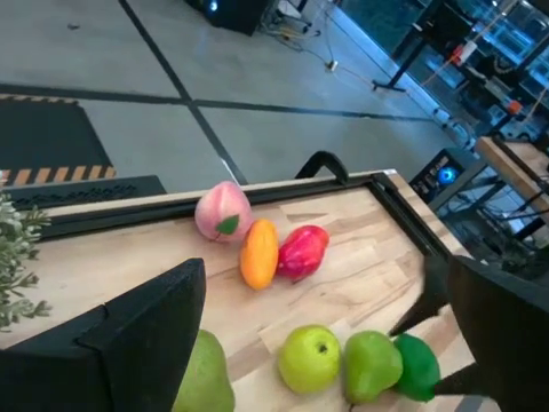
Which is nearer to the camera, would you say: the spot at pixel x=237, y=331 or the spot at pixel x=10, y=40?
The spot at pixel x=237, y=331

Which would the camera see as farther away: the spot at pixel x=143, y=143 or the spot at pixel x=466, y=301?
The spot at pixel x=143, y=143

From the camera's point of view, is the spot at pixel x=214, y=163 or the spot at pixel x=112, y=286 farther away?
The spot at pixel x=214, y=163

